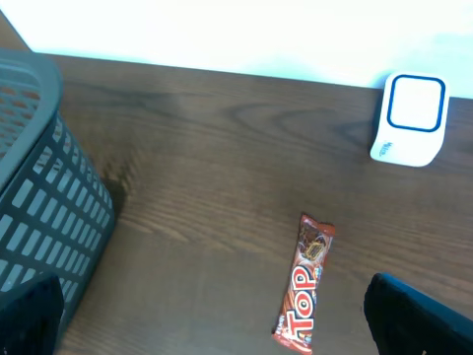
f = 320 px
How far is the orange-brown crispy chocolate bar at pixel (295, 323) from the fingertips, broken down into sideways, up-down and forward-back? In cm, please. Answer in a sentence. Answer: From the current fingertip position, the orange-brown crispy chocolate bar at pixel (295, 323) is reached by moving 11 cm to the right, 28 cm down and 22 cm forward.
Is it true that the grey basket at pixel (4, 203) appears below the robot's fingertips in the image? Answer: No.
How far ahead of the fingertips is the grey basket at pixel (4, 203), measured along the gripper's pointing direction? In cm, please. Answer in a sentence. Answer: The approach depth from the fingertips to the grey basket at pixel (4, 203) is about 15 cm.
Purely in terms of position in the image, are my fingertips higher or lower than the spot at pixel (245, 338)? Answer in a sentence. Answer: The fingertips are higher in the image.
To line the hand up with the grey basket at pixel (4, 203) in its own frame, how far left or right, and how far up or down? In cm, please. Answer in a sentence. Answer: Aligning the claw with the grey basket at pixel (4, 203) in the tool frame takes 17 cm to the left and 6 cm down.
